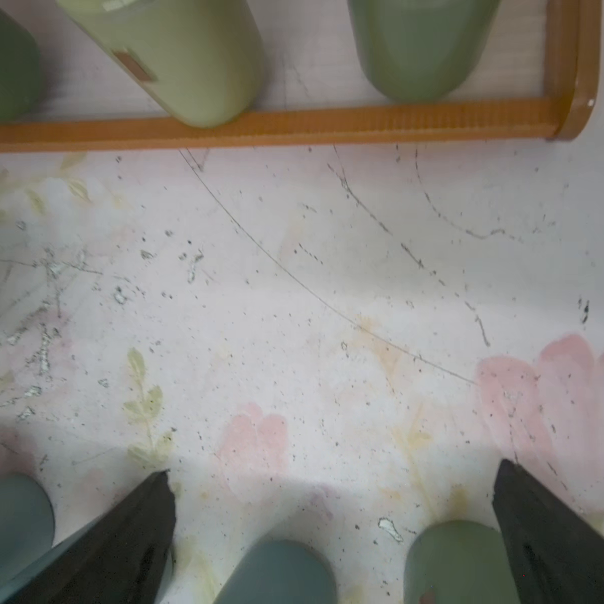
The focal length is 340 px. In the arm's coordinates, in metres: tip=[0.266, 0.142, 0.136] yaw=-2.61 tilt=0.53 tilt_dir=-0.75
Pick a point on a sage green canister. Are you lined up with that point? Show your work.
Sage green canister: pixel (422, 41)
Where the gripper would land: (367, 385)
Gap right in the image ≈ 0.030 m
Gap up in the image ≈ 0.159 m
Image right, in the arm's axes = (cos(yaw), sin(yaw)) = (cos(-2.61), sin(-2.61)) = (-0.862, -0.507)
Image up, in the arm's axes = (-sin(yaw), cos(yaw)) = (0.507, -0.862)
Move = gap right · image right + gap up · image up = 0.030 · (-0.862, -0.507) + 0.159 · (0.507, -0.862) = (0.055, -0.152) m
Goal = tip + move = (0.266, 0.142) + (0.055, -0.152) = (0.321, -0.010) m
Distance to move = √(0.055² + (-0.152)²) = 0.162 m
Lined up (within 0.02 m)? 0.162 ≥ 0.02, so no
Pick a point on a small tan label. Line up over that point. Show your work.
Small tan label: pixel (123, 55)
Where the gripper would land: (367, 385)
Gap right in the image ≈ -0.114 m
Gap up in the image ≈ 0.162 m
Image right, in the arm's axes = (cos(yaw), sin(yaw)) = (cos(-2.61), sin(-2.61)) = (-0.862, -0.507)
Image up, in the arm's axes = (-sin(yaw), cos(yaw)) = (0.507, -0.862)
Move = gap right · image right + gap up · image up = -0.114 · (-0.862, -0.507) + 0.162 · (0.507, -0.862) = (0.180, -0.082) m
Goal = tip + move = (0.266, 0.142) + (0.180, -0.082) = (0.446, 0.060) m
Distance to move = √(0.180² + (-0.082)²) = 0.198 m
Lined up already (within 0.02 m)? 0.198 ≥ 0.02, so no
